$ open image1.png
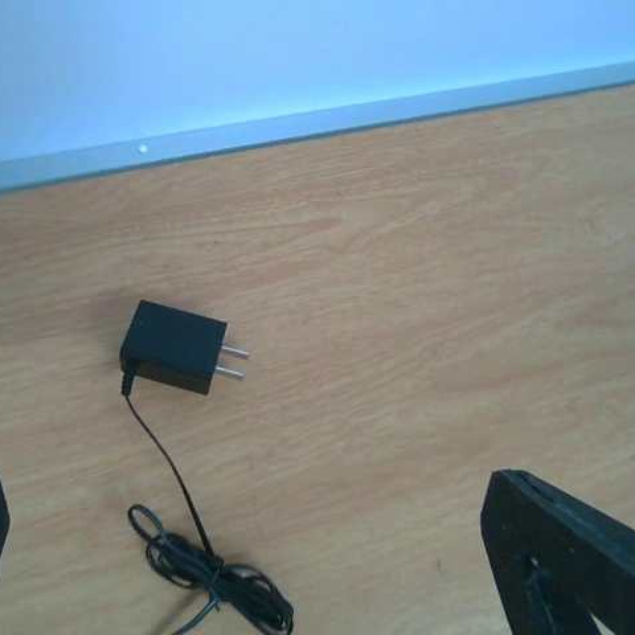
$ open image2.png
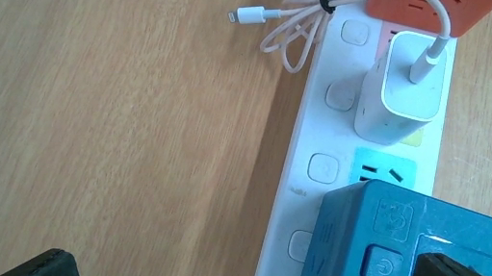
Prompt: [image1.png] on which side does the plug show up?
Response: left

